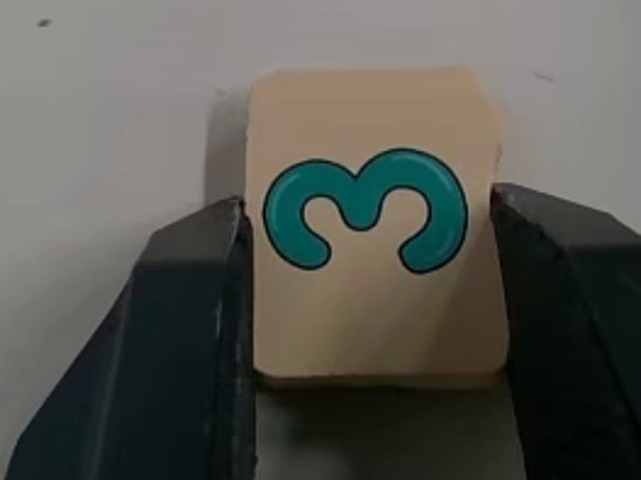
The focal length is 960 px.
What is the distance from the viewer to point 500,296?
0.097 metres

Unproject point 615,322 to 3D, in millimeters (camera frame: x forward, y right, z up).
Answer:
(73, 22, -6)

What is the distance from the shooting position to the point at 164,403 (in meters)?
0.067

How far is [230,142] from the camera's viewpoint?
11.1cm

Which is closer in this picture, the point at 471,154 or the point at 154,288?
the point at 154,288

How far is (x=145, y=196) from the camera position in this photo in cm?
10.7

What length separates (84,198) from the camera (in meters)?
0.107

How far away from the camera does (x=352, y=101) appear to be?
0.341 ft

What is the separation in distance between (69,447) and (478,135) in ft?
0.183

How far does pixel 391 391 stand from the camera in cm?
10.0

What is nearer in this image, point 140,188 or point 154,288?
point 154,288

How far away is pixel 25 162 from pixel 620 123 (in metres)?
0.070

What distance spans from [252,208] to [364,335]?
17 millimetres

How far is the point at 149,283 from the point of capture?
0.262ft

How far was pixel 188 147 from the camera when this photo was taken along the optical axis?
0.362 ft

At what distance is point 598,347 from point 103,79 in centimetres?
6.8

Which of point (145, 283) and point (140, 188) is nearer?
point (145, 283)

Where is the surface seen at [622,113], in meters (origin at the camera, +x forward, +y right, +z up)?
(0.116, 0.036, 0.015)

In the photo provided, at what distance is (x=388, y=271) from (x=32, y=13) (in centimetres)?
5.7

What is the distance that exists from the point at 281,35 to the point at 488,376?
49 millimetres

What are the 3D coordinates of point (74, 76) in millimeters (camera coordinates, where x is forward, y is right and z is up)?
(114, -30, 20)
